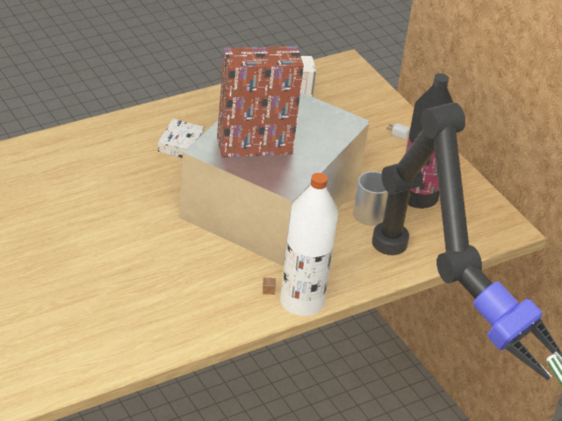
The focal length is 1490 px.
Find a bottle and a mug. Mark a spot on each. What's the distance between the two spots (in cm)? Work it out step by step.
Bottle: pixel (309, 249), depth ≈ 278.1 cm
Mug: pixel (370, 199), depth ≈ 307.1 cm
Difference in the image plane ≈ 16.2 cm
Depth difference = 307.1 − 278.1 = 29.0 cm
Total distance = √(difference in the image plane² + depth difference²) = √(16.2² + 29.0²) = 33.2 cm
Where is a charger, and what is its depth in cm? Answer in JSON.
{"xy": [399, 131], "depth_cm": 334.2}
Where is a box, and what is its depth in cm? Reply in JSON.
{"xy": [178, 137], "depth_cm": 324.0}
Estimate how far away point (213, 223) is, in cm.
303.4
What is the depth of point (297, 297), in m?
2.864
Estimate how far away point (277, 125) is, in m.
2.940
